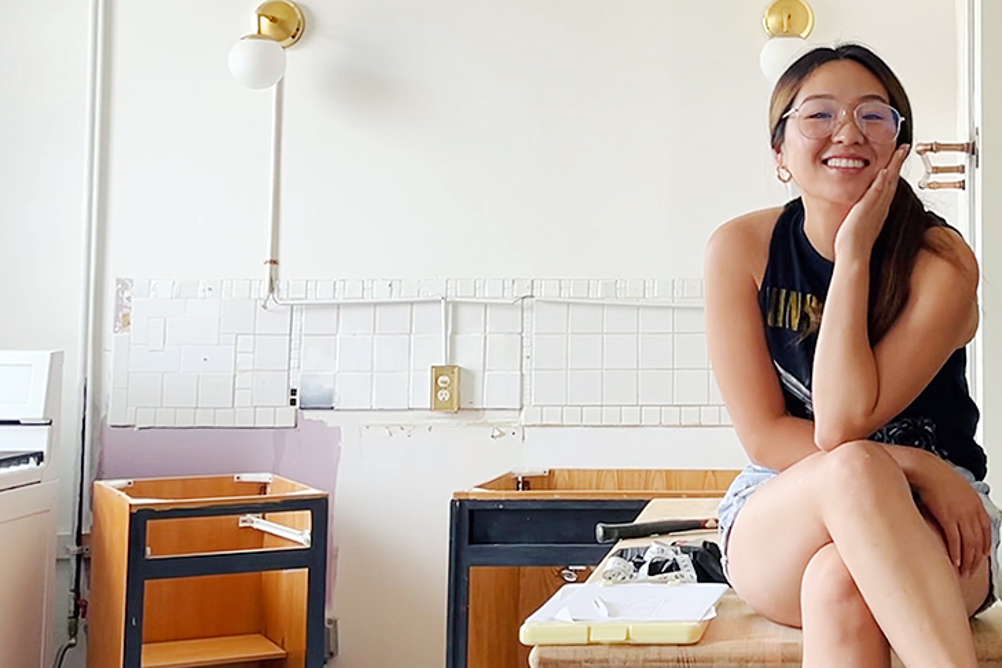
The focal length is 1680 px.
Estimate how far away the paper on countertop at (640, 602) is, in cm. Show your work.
Endpoints: (544, 603), (718, 602)
Physical size ≈ 24.8 cm
Size in pixels = √((718 - 544)² + (603 - 602)²) = 174 px
Distance = focal length × physical size / size in pixels = 1680 × 24.8 / 174 = 239.4 cm
